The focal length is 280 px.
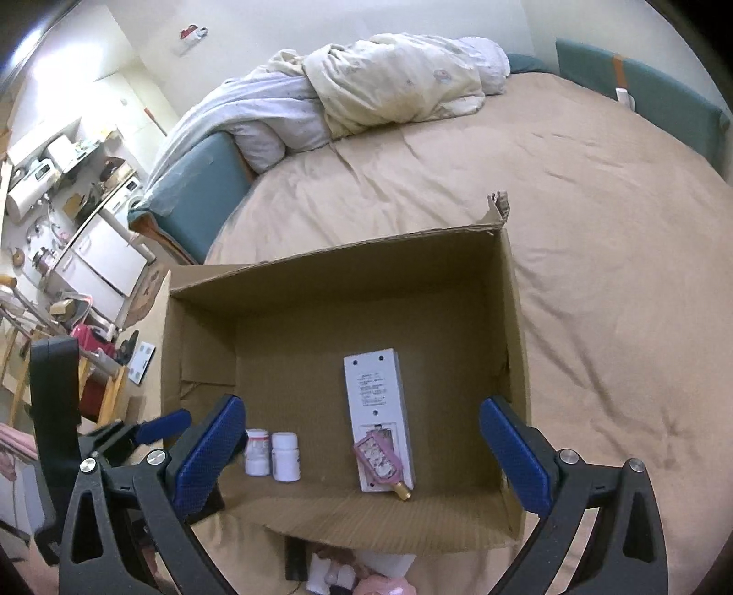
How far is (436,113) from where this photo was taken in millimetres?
637

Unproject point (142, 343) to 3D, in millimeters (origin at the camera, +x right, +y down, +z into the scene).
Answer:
(-1426, 165, 1405)

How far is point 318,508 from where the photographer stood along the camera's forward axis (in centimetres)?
18.0

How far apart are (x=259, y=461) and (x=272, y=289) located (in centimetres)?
17.2

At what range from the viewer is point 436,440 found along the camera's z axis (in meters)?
0.21

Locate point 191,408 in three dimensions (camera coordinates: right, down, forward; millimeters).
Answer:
(-171, 90, 232)

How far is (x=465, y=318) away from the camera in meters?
0.23

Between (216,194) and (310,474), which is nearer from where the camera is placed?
(310,474)

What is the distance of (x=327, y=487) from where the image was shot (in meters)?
0.22

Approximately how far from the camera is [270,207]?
601mm

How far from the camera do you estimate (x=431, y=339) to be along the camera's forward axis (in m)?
0.24

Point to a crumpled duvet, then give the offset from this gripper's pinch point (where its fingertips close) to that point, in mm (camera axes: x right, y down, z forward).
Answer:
(390,78), offset (70, -686, 431)

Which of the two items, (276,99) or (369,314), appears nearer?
(369,314)

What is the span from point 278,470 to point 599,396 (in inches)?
12.23

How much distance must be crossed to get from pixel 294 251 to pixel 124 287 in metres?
2.51

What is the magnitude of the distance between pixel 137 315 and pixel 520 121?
2.56 metres

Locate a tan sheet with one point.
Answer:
(596, 206)

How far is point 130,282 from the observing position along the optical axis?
6.393 ft

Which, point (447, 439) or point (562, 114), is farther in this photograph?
point (562, 114)
